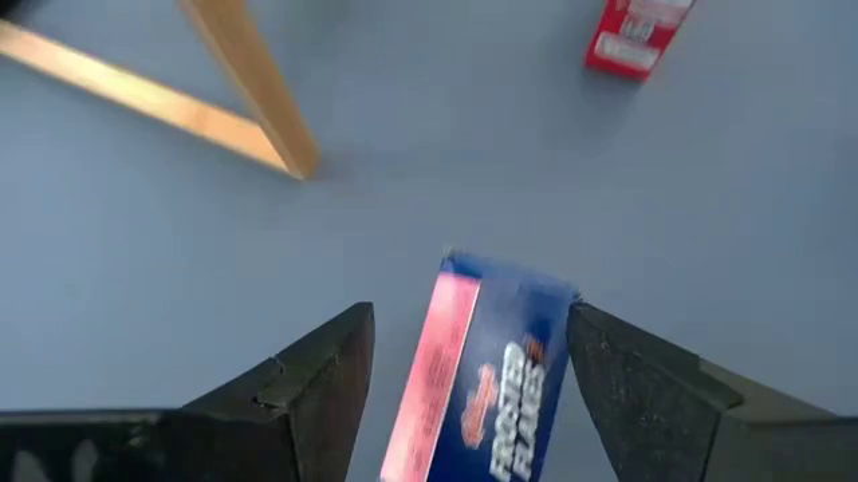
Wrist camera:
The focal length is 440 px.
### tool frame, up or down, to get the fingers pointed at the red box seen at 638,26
Shift up.

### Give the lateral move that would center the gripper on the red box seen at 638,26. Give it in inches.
4.2 inches to the right or so.

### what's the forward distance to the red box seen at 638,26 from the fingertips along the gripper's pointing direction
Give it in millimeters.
174 millimeters.

